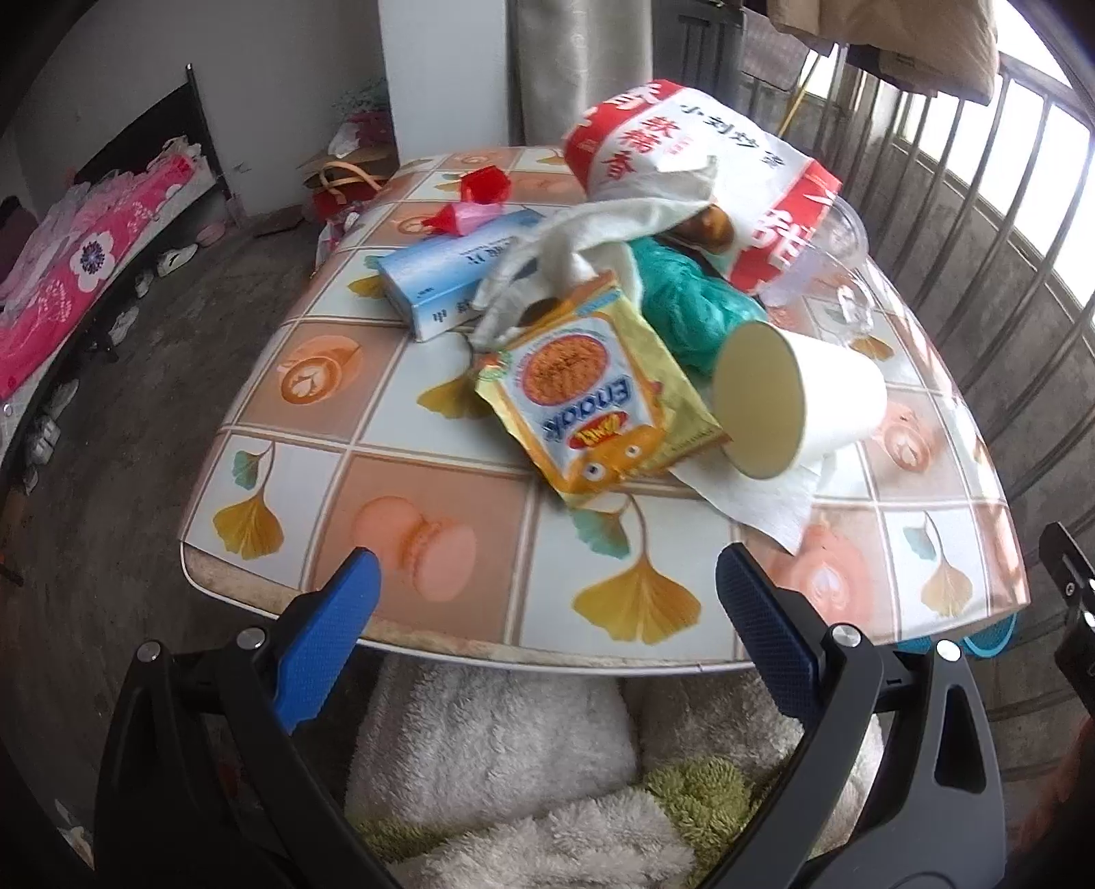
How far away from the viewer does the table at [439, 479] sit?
Its depth is about 19.7 centimetres.
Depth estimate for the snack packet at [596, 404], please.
It's 19.0 centimetres away.
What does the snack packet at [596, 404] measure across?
8.2 centimetres, roughly.
